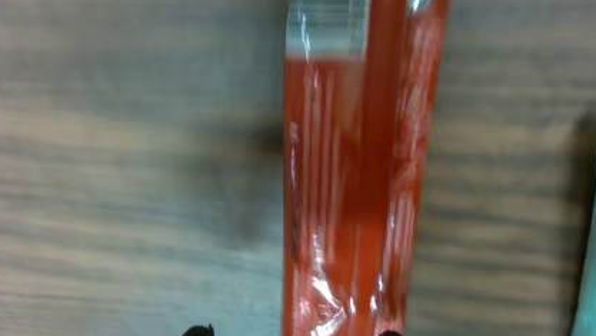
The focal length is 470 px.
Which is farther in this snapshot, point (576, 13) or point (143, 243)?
point (143, 243)

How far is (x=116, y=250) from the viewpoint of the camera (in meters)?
0.11

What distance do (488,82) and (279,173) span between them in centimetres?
4.8

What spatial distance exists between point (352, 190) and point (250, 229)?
31mm

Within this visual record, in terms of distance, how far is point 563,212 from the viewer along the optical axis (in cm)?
10.5

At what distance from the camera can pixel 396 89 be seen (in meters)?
0.09

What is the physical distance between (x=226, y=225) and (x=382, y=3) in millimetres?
60

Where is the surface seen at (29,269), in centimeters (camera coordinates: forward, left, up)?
(11.8, 6.9, -2.6)

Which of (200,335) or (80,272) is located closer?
(200,335)

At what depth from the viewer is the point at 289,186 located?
0.308 ft

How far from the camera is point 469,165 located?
0.10 meters

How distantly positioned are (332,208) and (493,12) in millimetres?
49

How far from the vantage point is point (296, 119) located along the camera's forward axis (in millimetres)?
88

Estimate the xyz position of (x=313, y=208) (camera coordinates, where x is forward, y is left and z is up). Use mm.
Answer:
(93, -3, -8)

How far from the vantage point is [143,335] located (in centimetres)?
12.4

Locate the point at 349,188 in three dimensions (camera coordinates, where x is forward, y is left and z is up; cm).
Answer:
(9.1, -1.0, -0.4)

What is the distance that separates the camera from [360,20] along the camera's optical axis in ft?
0.26

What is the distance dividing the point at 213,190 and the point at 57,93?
0.04 metres

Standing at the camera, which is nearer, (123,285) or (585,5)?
(585,5)

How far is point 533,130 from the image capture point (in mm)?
98

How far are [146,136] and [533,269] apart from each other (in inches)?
3.78
